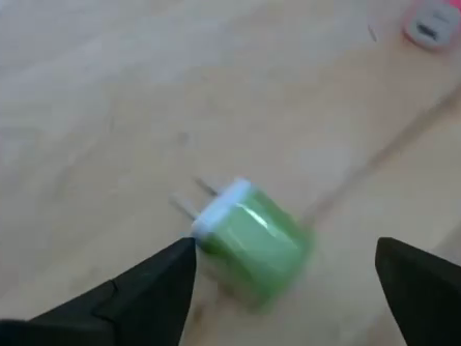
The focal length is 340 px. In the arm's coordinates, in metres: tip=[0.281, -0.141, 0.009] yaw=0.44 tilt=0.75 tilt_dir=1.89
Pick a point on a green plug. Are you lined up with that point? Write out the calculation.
Green plug: at (253, 240)
Where the gripper would land, going straight down: (284, 248)
Gap right in the picture: about -0.010 m
Gap up in the picture: about 0.002 m
Picture right, in the arm's axes = (cos(yaw), sin(yaw)) = (cos(0.44), sin(0.44)) = (0.905, 0.426)
Picture up, in the arm's axes = (-sin(yaw), cos(yaw)) = (-0.426, 0.905)
Move = gap right * picture right + gap up * picture up = -0.010 * (0.905, 0.426) + 0.002 * (-0.426, 0.905) = (-0.010, -0.002) m
New position = tip + move = (0.281, -0.141) + (-0.010, -0.002) = (0.271, -0.143) m
Distance to move = sqrt((-0.010)^2 + (-0.002)^2) = 0.010 m
Lined up (within 0.02 m)? 0.010 < 0.02, so yes
